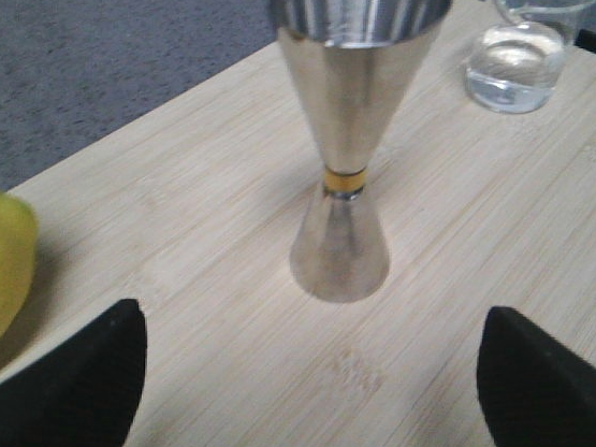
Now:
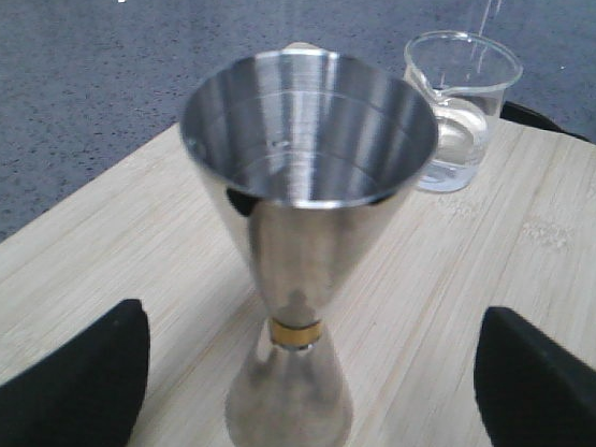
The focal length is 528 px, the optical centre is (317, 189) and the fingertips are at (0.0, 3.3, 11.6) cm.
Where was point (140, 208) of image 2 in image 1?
[244, 102]
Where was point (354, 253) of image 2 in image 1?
[386, 99]
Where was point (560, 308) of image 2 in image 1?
out of view
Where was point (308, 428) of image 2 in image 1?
[347, 263]
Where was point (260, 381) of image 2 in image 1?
[314, 223]
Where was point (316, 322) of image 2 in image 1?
[358, 172]
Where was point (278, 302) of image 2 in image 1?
[328, 148]
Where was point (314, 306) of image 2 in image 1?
[355, 153]
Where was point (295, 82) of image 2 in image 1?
out of view
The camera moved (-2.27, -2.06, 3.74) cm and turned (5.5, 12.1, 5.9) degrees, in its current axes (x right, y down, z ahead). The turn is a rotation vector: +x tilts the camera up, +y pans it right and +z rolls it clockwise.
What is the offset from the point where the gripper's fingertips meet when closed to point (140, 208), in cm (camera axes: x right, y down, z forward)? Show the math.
In image 1: (244, 102)
Lens distortion: small
Without the rotation = (244, 102) rotated by (-5.5, -12.1, -5.9) degrees = (120, 164)
Disparity in y = 164 - 208 = -44 px
Pixels from centre = 164 - 189 = -25 px
Depth = (focal length * move down - pixels from centre * move ahead) / disparity = (528 * (-2.06) - (-25) * 3.74) / (-44) = (-1087.68 - (-93.5)) / (-44) = -994.18 / (-44) = 22.6 cm
Right of the camera = (x - centre x) * depth / focal length = (140 - 317) * 22.6 / 528 = -7.6 cm
Down from the camera = (y - centre y) * depth / focal length = (208 - 189) * 22.6 / 528 = 0.8 cm
Offset = (right, down, depth) - fingertips = (-7.6, 0.8, 22.6) - (0.0, 3.3, 11.6) = (-7.6, -2.5, 11.0) cm
Between the fingers? no
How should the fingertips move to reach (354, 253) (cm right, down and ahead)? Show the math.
In image 1: (386, 99)
Lens distortion: small
Without the rotation = (386, 99) rotated by (-5.5, -12.1, -5.9) degrees = (267, 150)
Disparity in y = 150 - 253 = -103 px
Pixels from centre = 150 - 189 = -39 px
Depth = (focal length * move down - pixels from centre * move ahead) / disparity = (528 * (-2.06) - (-39) * 3.74) / (-103) = (-1087.68 - (-145.86)) / (-103) = -941.82 / (-103) = 9.1 cm
Right of the camera = (x - centre x) * depth / focal length = (354 - 317) * 9.1 / 528 = 0.6 cm
Down from the camera = (y - centre y) * depth / focal length = (253 - 189) * 9.1 / 528 = 1.1 cm
Offset = (right, down, depth) - fingertips = (0.6, 1.1, 9.1) - (0.0, 3.3, 11.6) = (0.6, -2.2, -2.5) cm
Between the fingers? no
